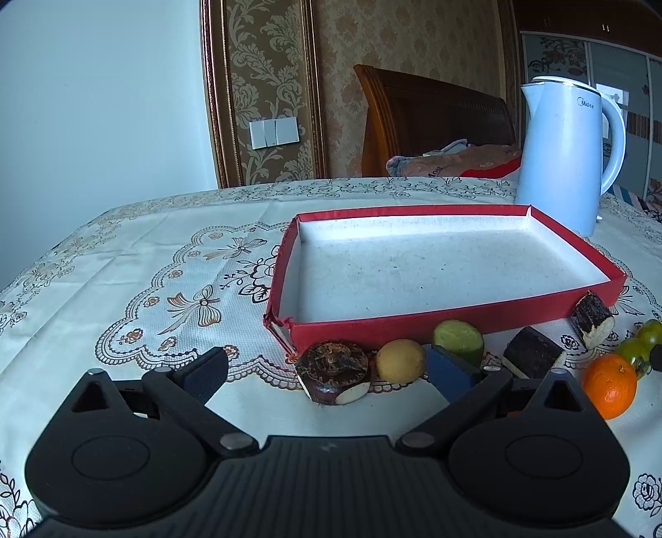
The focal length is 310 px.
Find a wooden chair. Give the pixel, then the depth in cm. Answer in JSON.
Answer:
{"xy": [430, 124], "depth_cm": 132.8}

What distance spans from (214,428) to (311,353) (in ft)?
0.392

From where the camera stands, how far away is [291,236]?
318 millimetres

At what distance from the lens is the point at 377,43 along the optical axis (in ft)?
3.631

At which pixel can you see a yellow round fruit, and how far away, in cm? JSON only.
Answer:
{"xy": [400, 359], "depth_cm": 17.3}

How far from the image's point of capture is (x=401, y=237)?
357mm

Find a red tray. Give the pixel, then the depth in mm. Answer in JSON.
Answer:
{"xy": [413, 265], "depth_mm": 302}

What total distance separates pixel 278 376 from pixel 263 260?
171mm

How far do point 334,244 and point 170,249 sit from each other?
225 millimetres

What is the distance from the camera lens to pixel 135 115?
68.9 cm

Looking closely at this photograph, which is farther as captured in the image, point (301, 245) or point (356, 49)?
point (356, 49)

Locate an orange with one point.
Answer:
(609, 385)

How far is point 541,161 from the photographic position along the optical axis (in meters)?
0.354

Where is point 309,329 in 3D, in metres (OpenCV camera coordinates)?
(-0.011, 0.032, 0.184)

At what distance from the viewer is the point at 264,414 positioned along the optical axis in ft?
0.547

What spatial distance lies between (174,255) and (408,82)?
4.421 ft

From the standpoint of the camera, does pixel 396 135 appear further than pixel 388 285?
Yes

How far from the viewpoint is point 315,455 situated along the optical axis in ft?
0.179

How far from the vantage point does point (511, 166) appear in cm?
133.8

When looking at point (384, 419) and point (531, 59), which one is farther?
point (531, 59)

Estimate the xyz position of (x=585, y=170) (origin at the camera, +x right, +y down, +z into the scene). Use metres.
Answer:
(0.375, -0.153, 0.316)
